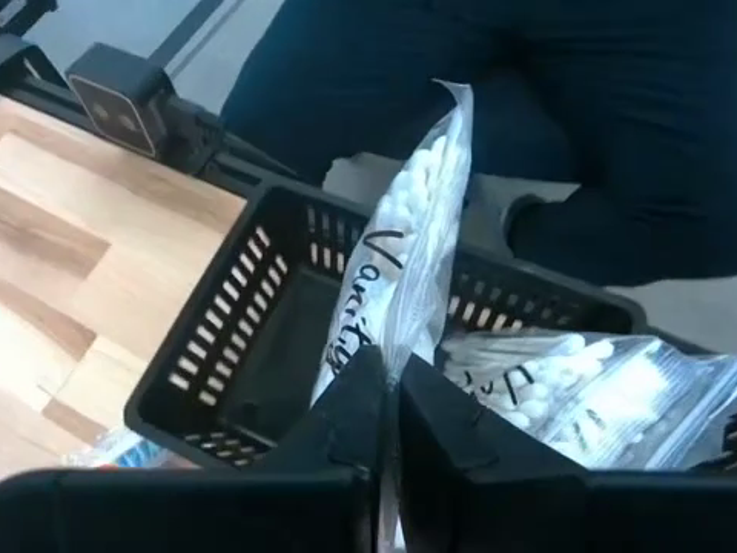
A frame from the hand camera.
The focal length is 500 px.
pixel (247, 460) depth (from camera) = 18.4 centimetres.
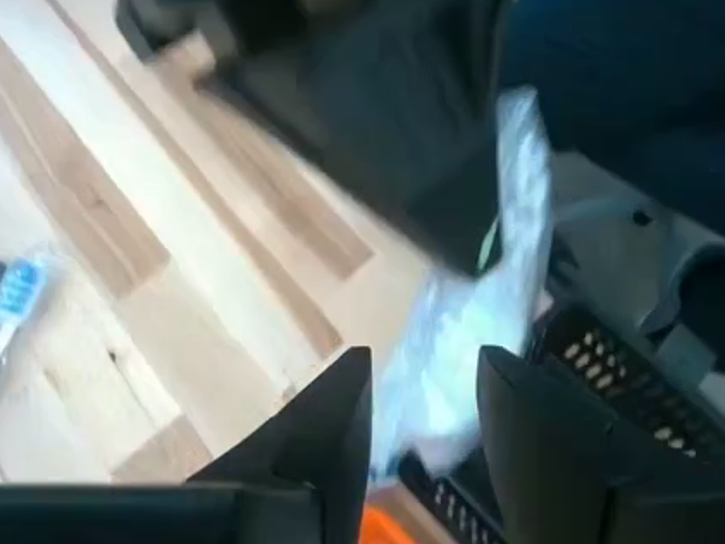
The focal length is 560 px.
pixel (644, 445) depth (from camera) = 6.4 centimetres.
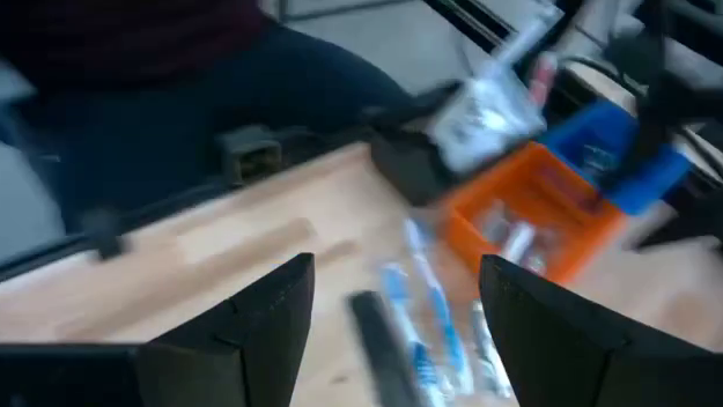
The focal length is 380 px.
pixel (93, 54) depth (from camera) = 49.4 centimetres.
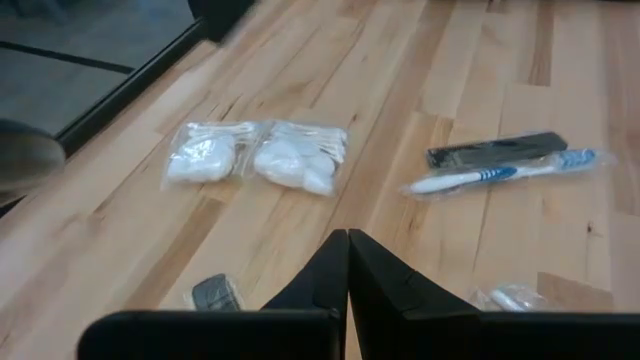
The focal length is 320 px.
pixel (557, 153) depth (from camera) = 28.5 centimetres.
